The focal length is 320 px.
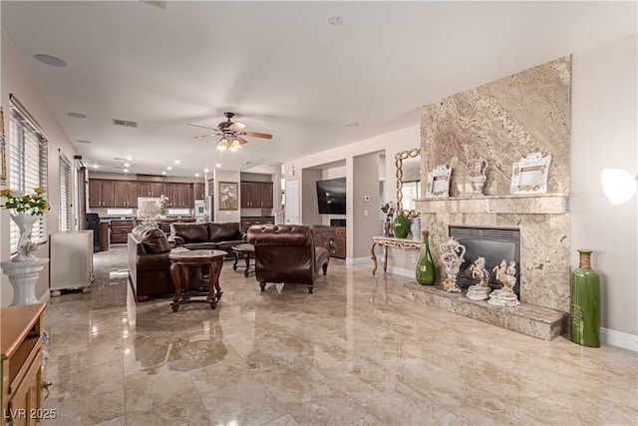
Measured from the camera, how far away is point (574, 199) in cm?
309

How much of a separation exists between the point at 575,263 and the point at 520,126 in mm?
1519

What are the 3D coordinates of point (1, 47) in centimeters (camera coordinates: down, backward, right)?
(-135, -257, -258)

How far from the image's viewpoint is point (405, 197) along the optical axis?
5.65 m

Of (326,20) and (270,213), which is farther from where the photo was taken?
(270,213)

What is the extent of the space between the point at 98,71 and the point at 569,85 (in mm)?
4774

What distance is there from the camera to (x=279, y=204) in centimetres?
1148

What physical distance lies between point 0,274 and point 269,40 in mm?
2898

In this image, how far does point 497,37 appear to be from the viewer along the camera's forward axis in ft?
8.90

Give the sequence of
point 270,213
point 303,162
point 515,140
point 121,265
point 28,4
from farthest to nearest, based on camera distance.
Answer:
point 270,213, point 303,162, point 121,265, point 515,140, point 28,4

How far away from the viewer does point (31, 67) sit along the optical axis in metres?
3.22

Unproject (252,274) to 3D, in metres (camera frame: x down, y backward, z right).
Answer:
(1.14, -5.83, -1.22)

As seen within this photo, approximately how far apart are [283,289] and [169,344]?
2111mm

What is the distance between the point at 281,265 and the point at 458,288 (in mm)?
2330

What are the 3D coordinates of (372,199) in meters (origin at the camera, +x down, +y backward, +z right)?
(-0.31, -7.13, 1.20)

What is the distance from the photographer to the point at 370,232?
7160 millimetres

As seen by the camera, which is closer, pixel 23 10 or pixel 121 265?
pixel 23 10

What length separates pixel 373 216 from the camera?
718 cm

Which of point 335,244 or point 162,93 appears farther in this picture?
point 335,244

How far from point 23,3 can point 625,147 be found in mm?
4899

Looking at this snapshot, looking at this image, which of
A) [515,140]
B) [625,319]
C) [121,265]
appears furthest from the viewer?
[121,265]

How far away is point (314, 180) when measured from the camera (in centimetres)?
884

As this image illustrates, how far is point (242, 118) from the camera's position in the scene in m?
4.92
